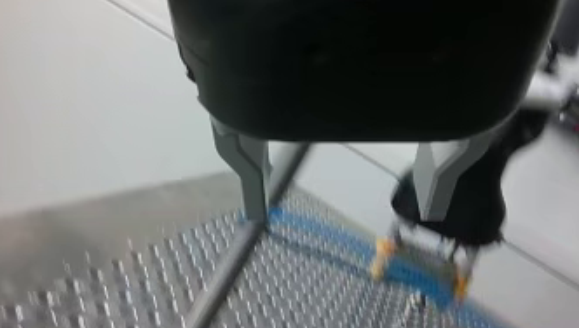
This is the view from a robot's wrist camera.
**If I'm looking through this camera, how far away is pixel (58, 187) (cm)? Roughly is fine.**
~137 cm

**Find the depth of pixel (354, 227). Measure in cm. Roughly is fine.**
~68 cm

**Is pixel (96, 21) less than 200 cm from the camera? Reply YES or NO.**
YES

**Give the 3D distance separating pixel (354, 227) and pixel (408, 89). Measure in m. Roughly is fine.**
~0.61 m

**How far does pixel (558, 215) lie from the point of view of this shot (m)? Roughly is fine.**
~1.25 m

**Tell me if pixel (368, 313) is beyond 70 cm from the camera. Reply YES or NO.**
NO

